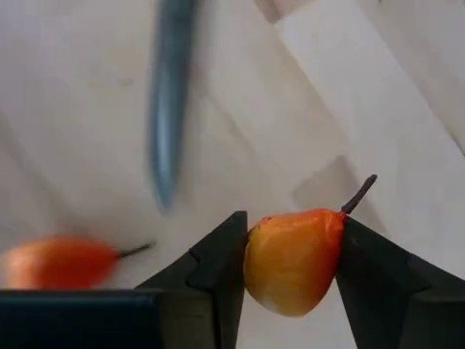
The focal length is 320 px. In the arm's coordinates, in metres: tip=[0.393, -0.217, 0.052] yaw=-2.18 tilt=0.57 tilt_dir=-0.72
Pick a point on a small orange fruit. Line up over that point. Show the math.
Small orange fruit: at (293, 261)
Going straight down, the gripper lands at: (289, 232)
Offset right in the image ≈ -0.002 m
Offset up in the image ≈ -0.009 m
Image right, in the arm's axes = (cos(yaw), sin(yaw)) = (cos(-2.18), sin(-2.18)) = (-0.572, -0.820)
Image up, in the arm's axes = (-sin(yaw), cos(yaw)) = (0.820, -0.572)
Move = offset right × image right + offset up × image up = -0.002 × (-0.572, -0.820) + (-0.009) × (0.820, -0.572) = (-0.006, 0.007) m
Goal = tip + move = (0.393, -0.217) + (-0.006, 0.007) = (0.387, -0.210) m
Length of the move = √((-0.006)² + 0.007²) = 0.009 m
Lined up to begin with (within 0.02 m)? 0.009 < 0.02, so yes
